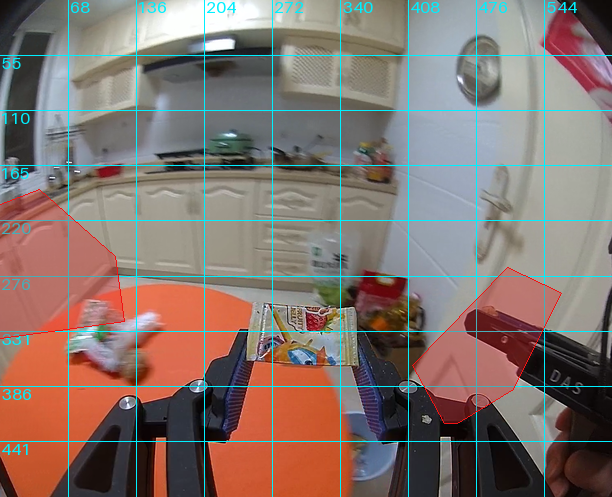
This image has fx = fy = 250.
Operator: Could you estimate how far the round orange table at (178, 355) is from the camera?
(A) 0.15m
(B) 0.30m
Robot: B
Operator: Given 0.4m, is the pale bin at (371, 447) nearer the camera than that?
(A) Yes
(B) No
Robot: B
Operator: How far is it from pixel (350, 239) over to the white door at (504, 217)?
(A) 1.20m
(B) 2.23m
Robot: A
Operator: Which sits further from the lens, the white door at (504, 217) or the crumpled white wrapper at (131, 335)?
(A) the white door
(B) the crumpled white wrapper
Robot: A
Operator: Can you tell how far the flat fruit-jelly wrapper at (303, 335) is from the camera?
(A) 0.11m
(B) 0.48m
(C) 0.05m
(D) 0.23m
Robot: A
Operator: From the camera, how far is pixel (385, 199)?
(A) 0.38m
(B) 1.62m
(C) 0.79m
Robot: B
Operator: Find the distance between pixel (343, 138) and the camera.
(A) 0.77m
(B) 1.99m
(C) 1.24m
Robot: B
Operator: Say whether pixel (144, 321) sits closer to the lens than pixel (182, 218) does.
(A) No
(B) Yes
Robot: B
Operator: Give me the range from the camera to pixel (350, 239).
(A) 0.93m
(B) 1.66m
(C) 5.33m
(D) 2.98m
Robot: B
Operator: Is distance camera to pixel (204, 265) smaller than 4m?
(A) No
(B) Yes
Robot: B
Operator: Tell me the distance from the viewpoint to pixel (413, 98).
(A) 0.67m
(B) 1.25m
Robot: B
